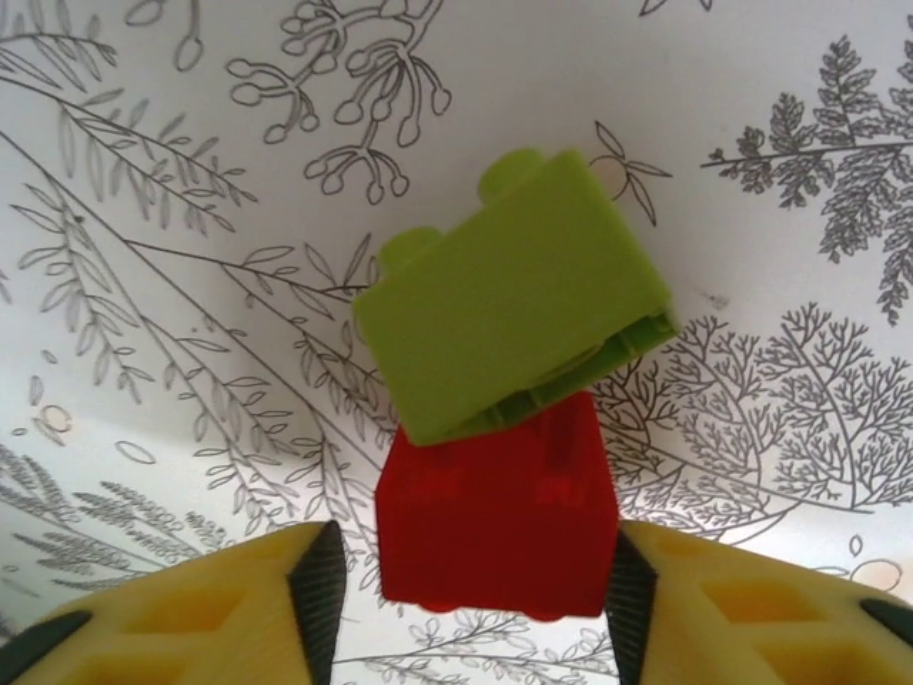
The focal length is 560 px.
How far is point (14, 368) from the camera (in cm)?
10.6
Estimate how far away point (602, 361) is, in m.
0.07
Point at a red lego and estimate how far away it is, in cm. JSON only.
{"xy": [492, 521], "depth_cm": 7.2}
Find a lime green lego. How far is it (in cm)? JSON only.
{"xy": [507, 314], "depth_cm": 5.8}
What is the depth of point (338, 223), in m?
0.09
